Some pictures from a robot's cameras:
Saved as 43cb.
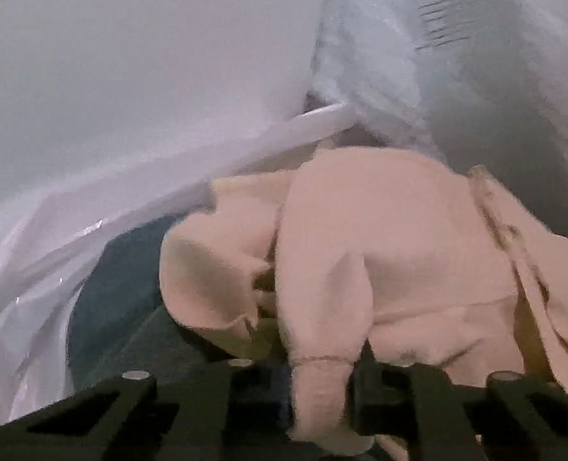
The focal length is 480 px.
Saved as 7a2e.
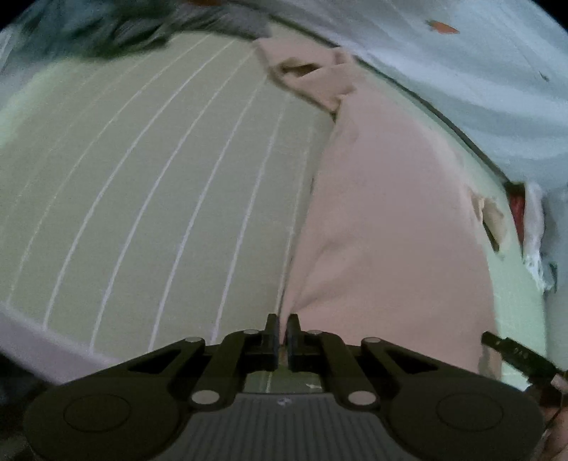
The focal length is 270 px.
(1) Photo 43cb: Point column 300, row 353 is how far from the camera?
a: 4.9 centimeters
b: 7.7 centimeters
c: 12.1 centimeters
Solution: c: 12.1 centimeters
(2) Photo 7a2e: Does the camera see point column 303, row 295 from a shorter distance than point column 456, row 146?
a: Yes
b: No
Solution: a: Yes
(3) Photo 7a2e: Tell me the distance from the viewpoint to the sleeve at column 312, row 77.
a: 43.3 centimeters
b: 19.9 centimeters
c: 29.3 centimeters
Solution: c: 29.3 centimeters
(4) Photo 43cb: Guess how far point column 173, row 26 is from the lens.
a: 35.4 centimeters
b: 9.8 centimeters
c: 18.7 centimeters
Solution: a: 35.4 centimeters
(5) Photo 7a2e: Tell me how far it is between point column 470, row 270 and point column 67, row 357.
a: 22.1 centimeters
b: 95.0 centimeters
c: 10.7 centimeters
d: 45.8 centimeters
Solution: d: 45.8 centimeters
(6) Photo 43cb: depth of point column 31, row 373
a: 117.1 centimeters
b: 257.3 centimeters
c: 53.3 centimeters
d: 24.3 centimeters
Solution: d: 24.3 centimeters
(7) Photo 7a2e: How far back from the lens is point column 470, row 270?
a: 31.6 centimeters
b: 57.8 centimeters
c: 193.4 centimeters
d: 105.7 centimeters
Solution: a: 31.6 centimeters
